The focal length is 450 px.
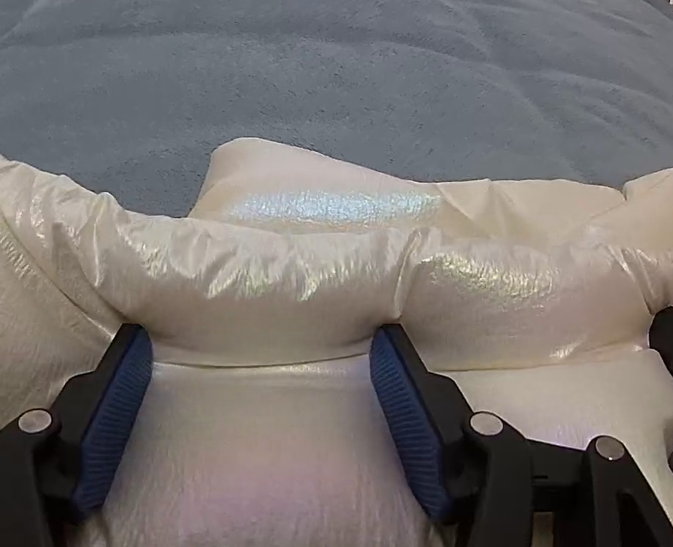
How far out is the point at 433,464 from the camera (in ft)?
0.259

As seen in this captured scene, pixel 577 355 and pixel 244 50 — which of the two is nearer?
pixel 577 355

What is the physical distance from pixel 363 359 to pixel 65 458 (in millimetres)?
82

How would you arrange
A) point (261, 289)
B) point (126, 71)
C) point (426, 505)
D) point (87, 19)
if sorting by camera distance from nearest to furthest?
point (426, 505) → point (261, 289) → point (126, 71) → point (87, 19)

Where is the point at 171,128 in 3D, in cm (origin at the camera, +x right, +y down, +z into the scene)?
(-8.1, -7.2, 20.4)

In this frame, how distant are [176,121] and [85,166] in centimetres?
5.2

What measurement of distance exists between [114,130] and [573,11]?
434mm

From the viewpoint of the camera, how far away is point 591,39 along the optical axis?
0.313m

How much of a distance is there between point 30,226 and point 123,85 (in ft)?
0.523

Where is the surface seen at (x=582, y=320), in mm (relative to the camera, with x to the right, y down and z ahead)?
(80, 17, 130)

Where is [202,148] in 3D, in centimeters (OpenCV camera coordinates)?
(-6.1, -5.7, 19.5)

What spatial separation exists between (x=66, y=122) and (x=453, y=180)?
0.668 ft

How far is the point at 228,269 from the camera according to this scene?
0.111 m

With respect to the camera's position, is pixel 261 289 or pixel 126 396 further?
pixel 261 289

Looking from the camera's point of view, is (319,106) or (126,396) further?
(319,106)

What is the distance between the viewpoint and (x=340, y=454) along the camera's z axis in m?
0.099

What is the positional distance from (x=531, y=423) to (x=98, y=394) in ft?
0.358

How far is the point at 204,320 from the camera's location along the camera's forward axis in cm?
11.3

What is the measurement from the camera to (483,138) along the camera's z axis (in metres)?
0.215

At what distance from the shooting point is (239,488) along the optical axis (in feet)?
0.289

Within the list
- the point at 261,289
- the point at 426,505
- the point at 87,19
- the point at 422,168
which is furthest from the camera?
the point at 87,19

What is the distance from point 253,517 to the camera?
0.084 m

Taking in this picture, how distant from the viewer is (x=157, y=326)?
112 mm
